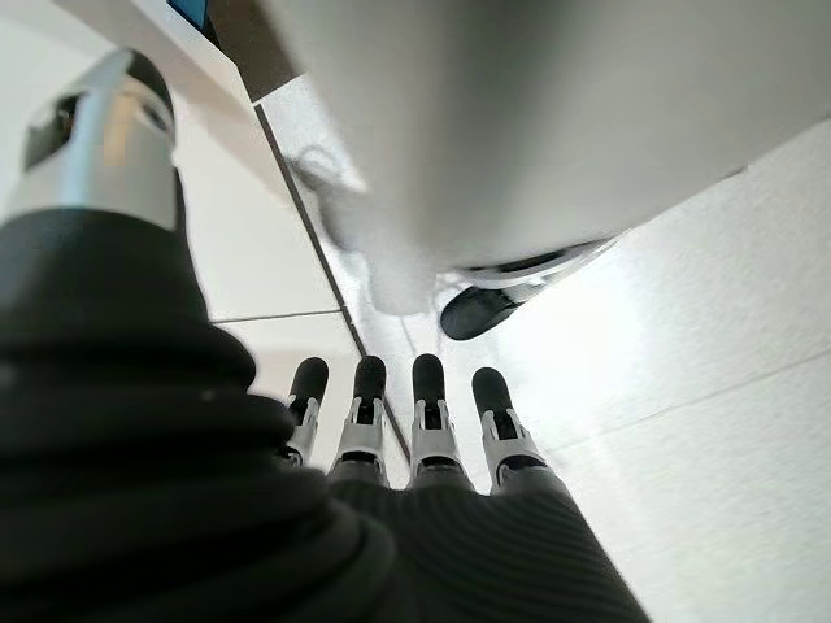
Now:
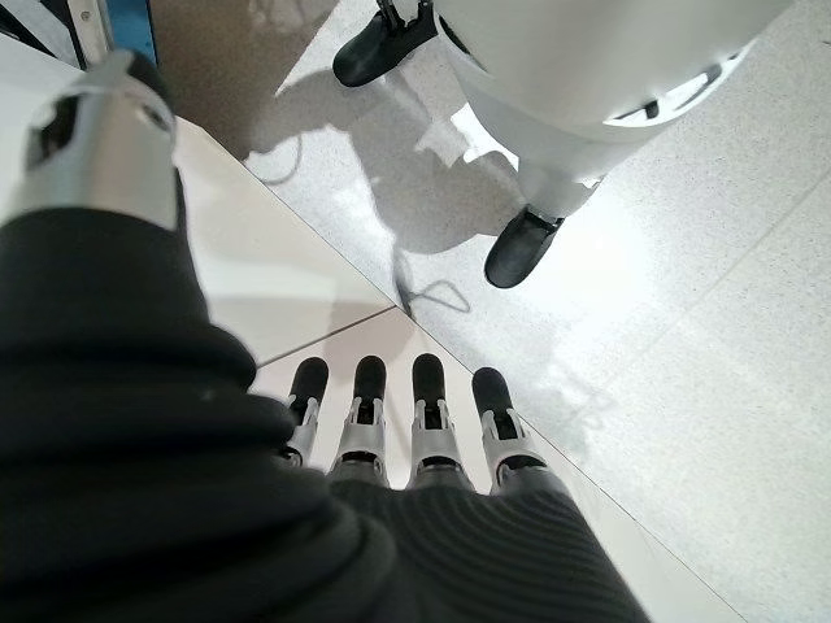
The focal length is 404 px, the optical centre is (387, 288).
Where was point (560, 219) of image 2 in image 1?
[518, 303]
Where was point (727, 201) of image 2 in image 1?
[686, 350]
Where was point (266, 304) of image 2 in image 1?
hidden
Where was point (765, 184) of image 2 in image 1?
[728, 351]
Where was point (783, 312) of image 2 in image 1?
[691, 476]
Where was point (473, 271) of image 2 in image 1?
[428, 309]
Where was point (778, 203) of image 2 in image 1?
[732, 373]
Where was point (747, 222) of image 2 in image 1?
[695, 378]
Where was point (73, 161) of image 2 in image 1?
on the gripper
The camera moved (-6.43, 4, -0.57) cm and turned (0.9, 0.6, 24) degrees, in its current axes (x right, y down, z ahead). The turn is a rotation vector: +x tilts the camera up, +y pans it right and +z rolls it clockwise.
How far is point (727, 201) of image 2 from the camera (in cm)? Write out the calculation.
In image 1: (686, 350)
Lens distortion: too large to triangulate
Estimated depth ≈ 54.7 cm
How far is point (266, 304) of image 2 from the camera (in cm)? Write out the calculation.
In image 1: hidden, so can't triangulate
Estimated depth ≈ 30.5 cm
